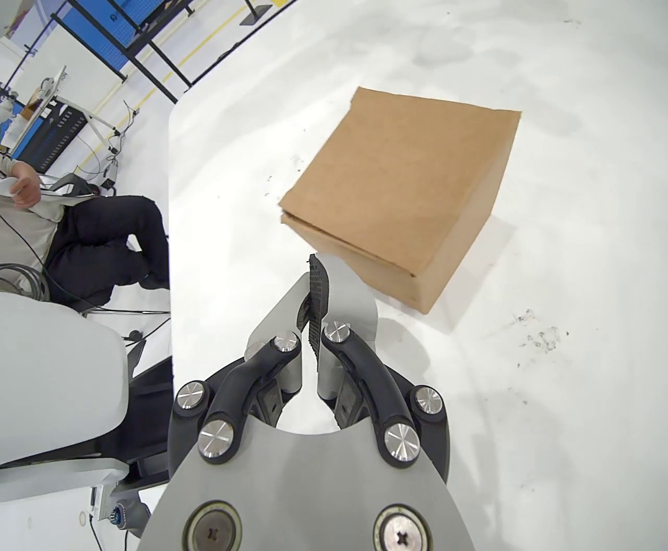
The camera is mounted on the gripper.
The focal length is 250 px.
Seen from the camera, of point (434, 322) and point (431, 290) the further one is point (434, 322).
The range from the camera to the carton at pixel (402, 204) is 11 centimetres.
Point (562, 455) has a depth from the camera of 11 centimetres.
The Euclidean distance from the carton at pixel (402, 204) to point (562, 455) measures 15 centimetres.
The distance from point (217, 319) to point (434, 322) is 19 centimetres.
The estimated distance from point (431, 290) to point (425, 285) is 2 centimetres.
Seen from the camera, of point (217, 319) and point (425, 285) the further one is point (217, 319).
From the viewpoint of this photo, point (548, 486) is 11 centimetres away.
